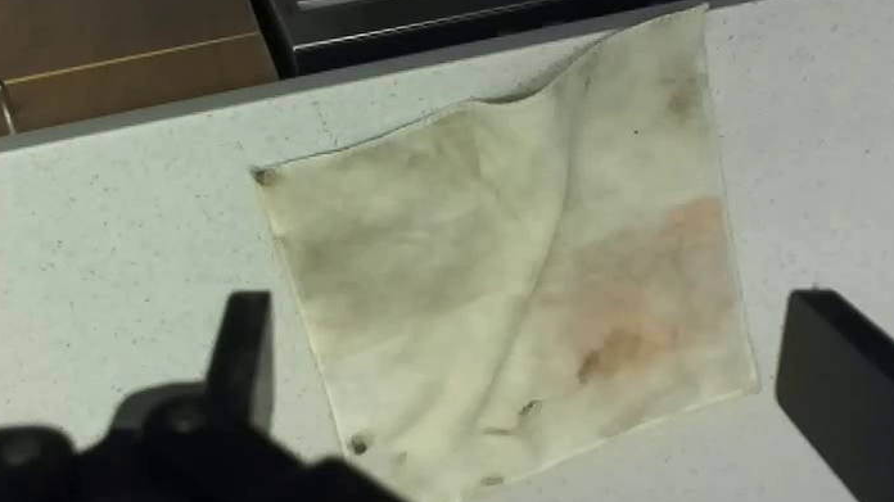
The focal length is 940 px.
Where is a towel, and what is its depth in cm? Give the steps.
Pixel: (505, 239)
Edge pixels: (314, 354), (722, 197)
Apparent size = √((722 - 314)² + (354 - 197)²) = 437 px
True size ≈ 27.4 cm
Depth = focal length × true size / apparent size = 940 × 27.4 / 437 = 58.9 cm
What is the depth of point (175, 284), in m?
0.563
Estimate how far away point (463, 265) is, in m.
0.584
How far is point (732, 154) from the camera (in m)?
0.579
